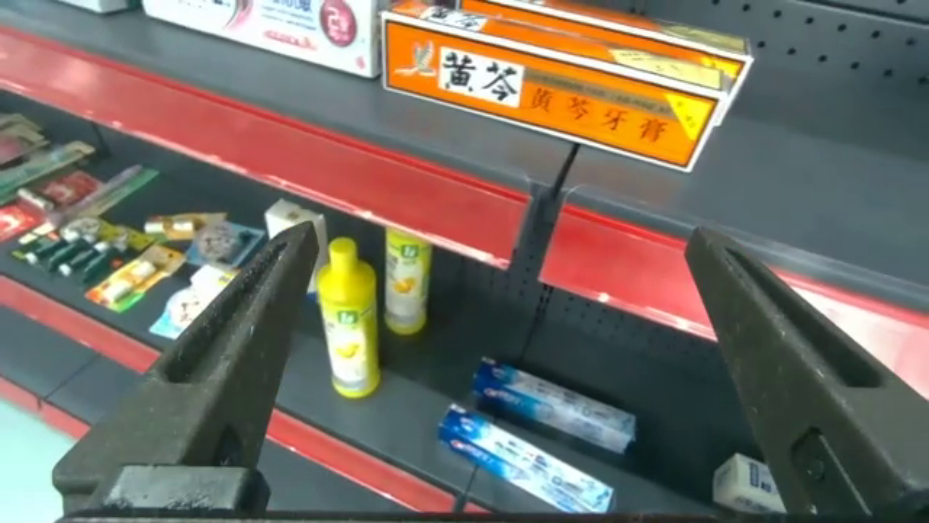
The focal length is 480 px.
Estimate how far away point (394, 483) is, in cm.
54.8
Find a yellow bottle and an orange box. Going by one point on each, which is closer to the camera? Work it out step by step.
Yellow bottle: at (346, 281), depth ≈ 47.2 cm
Orange box: at (707, 48), depth ≈ 28.8 cm
Comparison: 28.8 < 47.2
Answer: orange box
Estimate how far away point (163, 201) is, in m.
0.81
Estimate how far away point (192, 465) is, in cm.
6.8
